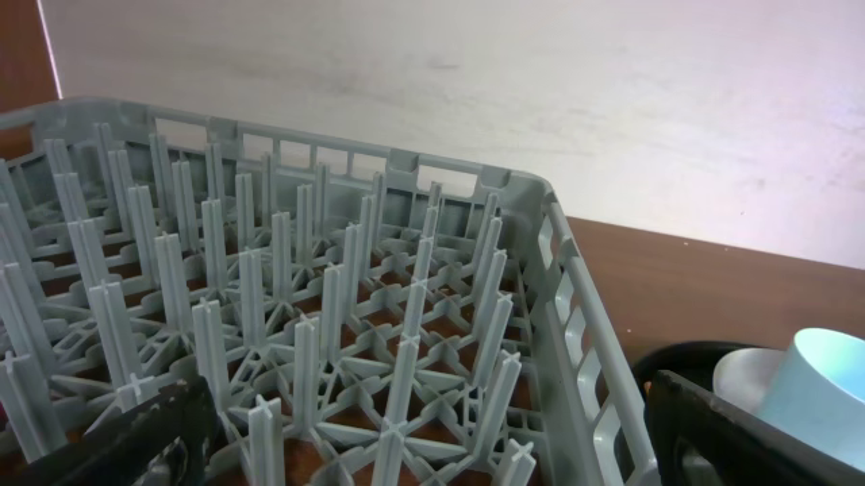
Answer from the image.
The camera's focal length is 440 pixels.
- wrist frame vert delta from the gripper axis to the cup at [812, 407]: Down 131 millimeters
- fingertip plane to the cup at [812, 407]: 121 millimeters
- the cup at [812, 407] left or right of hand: Right
